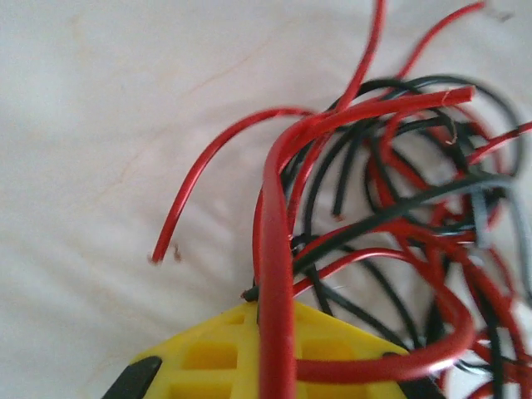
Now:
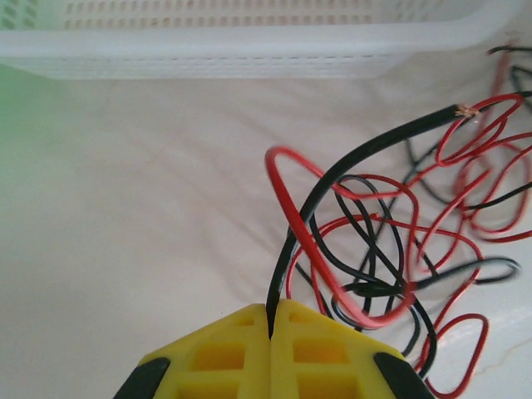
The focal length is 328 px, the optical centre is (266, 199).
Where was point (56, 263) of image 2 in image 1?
out of view
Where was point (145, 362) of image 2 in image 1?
on the gripper
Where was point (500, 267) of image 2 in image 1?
out of view
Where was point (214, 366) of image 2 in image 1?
on the gripper
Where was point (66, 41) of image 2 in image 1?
out of view
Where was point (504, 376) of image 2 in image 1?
out of view
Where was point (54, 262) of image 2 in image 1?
out of view
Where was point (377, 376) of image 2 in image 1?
on the gripper
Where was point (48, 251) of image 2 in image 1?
out of view
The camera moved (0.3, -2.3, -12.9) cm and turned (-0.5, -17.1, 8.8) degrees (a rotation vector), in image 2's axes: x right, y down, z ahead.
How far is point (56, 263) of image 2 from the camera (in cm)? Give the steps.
Match in image 1: out of view, so can't triangulate
Depth by eye ≈ 25.2 cm
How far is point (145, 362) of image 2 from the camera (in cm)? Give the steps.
Match in image 1: it moves with the camera, so can't triangulate
Depth by eye ≈ 6.3 cm
